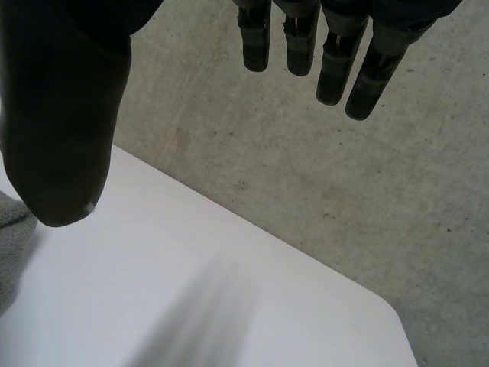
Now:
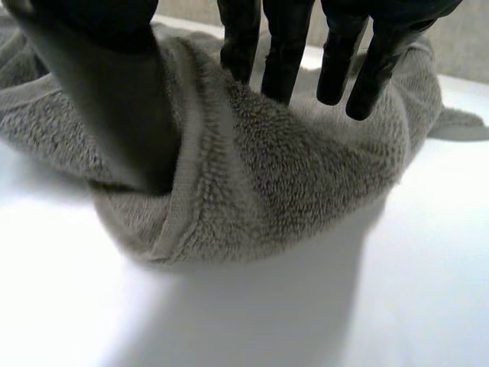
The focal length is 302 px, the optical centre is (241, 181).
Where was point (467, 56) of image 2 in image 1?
[277, 219]
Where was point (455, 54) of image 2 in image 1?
[269, 214]
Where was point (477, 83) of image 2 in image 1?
[281, 243]
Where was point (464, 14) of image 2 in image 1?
[276, 187]
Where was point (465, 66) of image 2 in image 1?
[275, 225]
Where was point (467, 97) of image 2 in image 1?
[255, 266]
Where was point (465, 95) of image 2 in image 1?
[256, 262]
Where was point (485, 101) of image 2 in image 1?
[267, 272]
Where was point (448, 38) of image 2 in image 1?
[265, 201]
